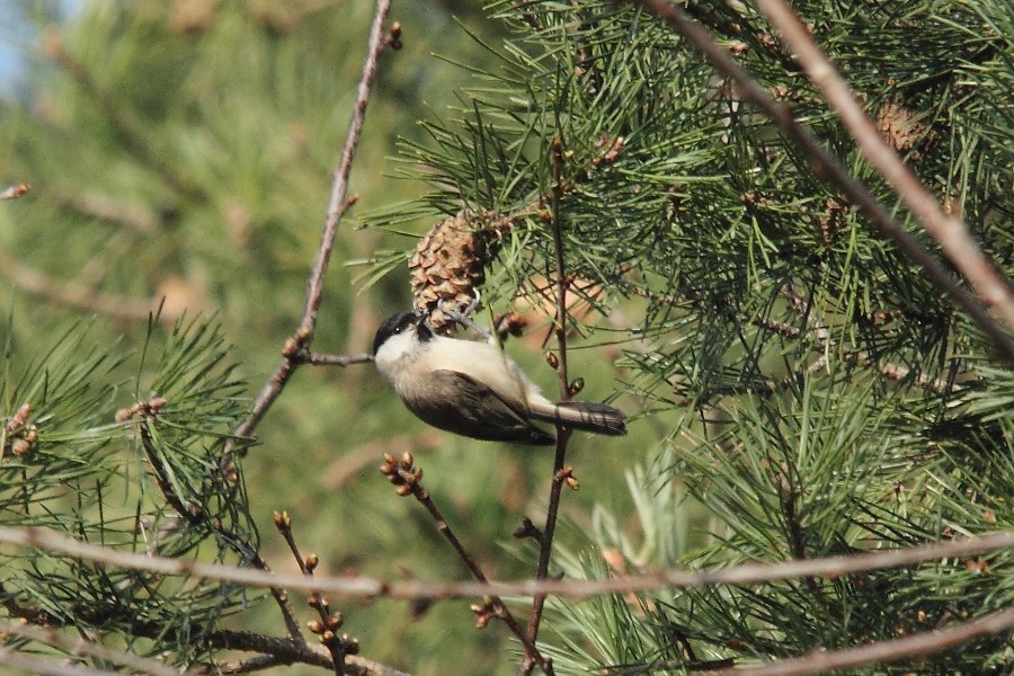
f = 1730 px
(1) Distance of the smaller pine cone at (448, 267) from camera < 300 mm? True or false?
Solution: False
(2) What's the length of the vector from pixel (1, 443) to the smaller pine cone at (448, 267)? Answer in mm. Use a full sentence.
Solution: Going straight from pixel (1, 443) to the smaller pine cone at (448, 267) covers 178 mm.
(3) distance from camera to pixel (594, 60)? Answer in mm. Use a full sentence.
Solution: The distance between the lens and pixel (594, 60) is 631 mm.
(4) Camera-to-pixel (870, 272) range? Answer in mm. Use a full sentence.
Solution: Seen from the camera, pixel (870, 272) lies at a depth of 602 mm.
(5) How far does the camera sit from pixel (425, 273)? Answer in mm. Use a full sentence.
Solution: Seen from the camera, pixel (425, 273) lies at a depth of 681 mm.
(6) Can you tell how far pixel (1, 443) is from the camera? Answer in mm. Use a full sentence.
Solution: In this image, the depth of pixel (1, 443) is roughly 621 mm.
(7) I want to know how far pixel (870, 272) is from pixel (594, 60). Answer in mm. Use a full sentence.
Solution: The distance of pixel (870, 272) from pixel (594, 60) is about 126 mm.
